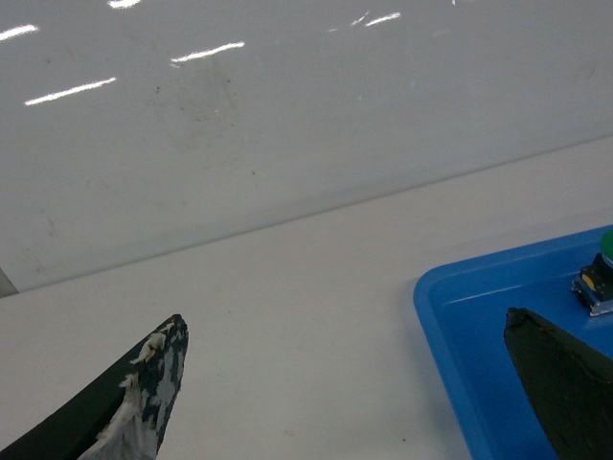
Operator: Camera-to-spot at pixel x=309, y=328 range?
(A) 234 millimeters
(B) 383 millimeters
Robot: (B) 383 millimeters
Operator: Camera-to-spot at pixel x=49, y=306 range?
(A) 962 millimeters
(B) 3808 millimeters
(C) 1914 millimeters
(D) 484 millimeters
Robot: (D) 484 millimeters
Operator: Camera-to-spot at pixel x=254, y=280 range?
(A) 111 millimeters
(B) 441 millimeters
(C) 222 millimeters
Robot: (B) 441 millimeters
